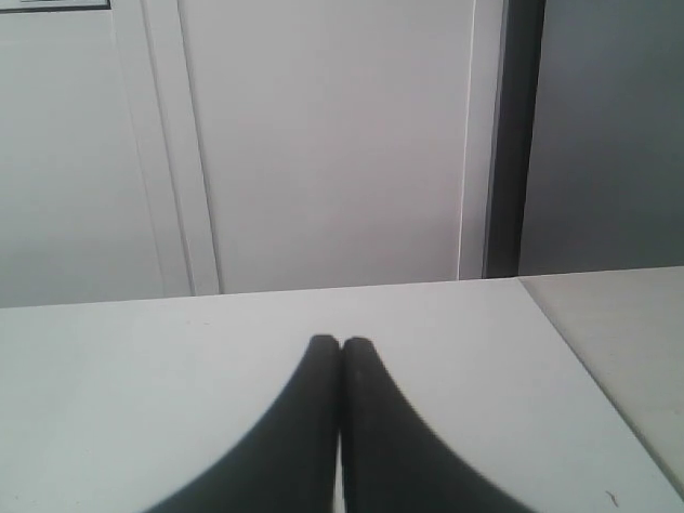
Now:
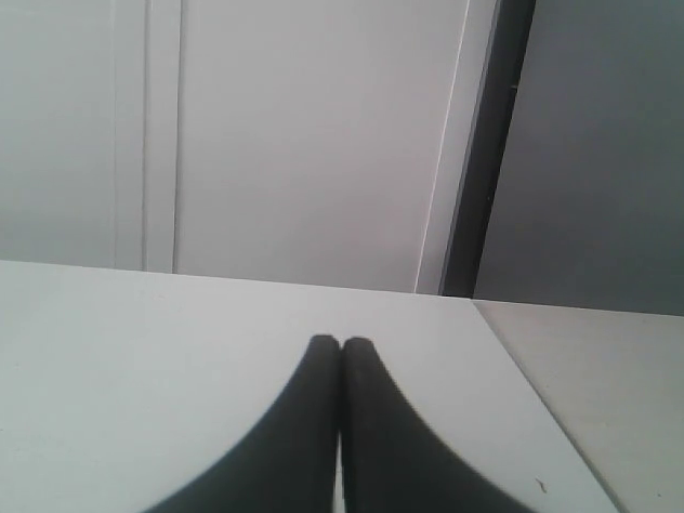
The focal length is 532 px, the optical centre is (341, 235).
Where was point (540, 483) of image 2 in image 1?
[611, 496]
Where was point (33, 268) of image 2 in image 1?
[83, 314]
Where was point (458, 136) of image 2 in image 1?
[483, 95]
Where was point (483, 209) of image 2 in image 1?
[520, 167]
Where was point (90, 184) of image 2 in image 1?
[124, 206]
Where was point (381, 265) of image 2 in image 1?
[421, 239]
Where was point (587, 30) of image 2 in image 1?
out of view
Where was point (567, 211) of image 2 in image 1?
[611, 156]
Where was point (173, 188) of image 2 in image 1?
[203, 197]
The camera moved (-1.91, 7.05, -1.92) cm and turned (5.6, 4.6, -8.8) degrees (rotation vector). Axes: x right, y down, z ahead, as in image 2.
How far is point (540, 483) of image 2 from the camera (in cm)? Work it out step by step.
Same point in image 1: (611, 496)
Lens distortion: small
Without the rotation = (611, 496) rotated by (-5.6, -4.6, 8.8) degrees = (526, 590)
Disparity in y = 590 - 483 = 107 px
Pixels from centre = 590 - 235 = 355 px
Depth = (focal length · move down - pixels from centre · move ahead) / disparity = (532 · 7.05 - 355 · (-1.92)) / 107 = (3750.6 - (-681.6)) / 107 = 4432.2 / 107 = 41.4 cm
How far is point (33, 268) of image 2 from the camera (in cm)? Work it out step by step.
Same point in image 1: (83, 314)
Lens distortion: small
Without the rotation = (83, 314) rotated by (-5.6, -4.6, 8.8) degrees = (9, 326)
Disparity in y = 326 - 268 = 58 px
Pixels from centre = 326 - 235 = 91 px
Depth = (focal length · move down - pixels from centre · move ahead) / disparity = (532 · 7.05 - 91 · (-1.92)) / 58 = (3750.6 - (-174.72)) / 58 = 3925.32 / 58 = 67.7 cm
